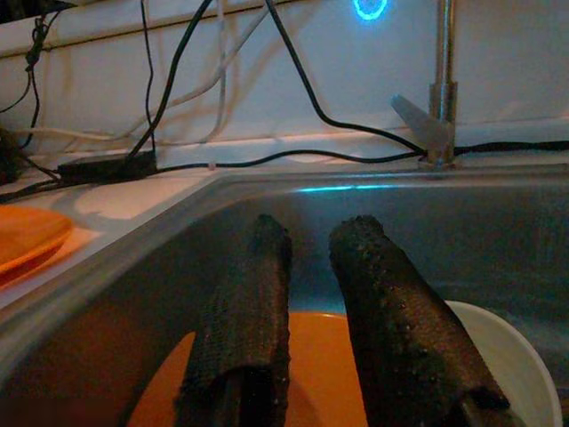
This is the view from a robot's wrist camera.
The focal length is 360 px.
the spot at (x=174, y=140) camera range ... 55 cm
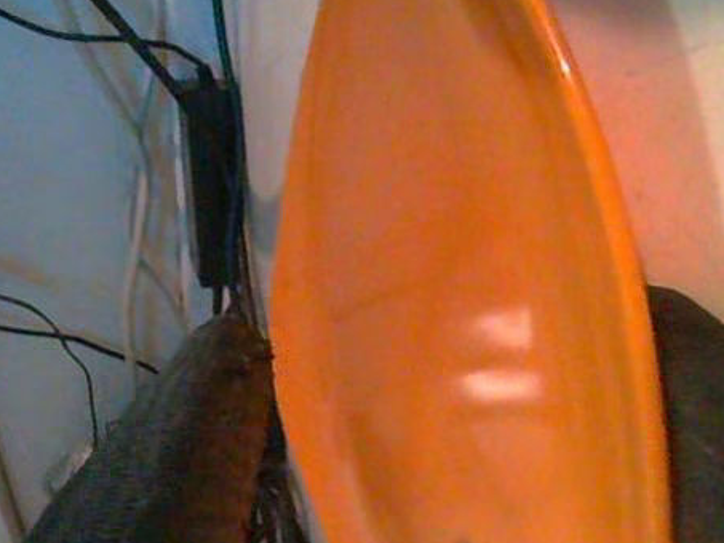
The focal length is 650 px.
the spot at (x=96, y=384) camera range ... 54 cm
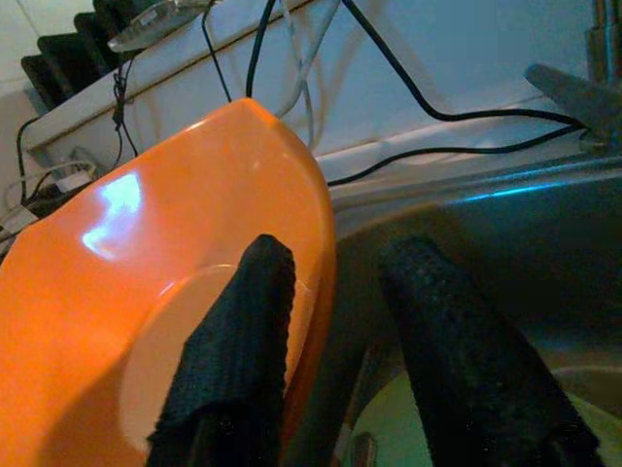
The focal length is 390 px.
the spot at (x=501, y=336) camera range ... 6 cm
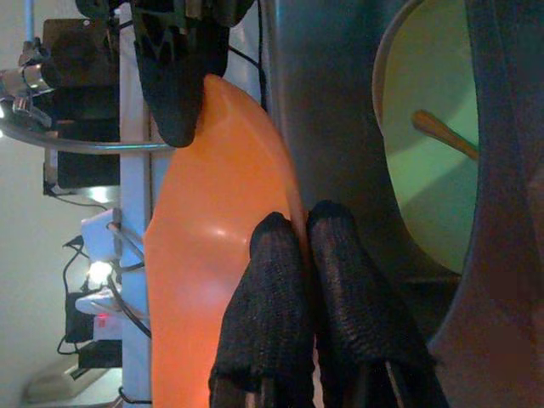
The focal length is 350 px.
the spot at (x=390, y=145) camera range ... 36 cm
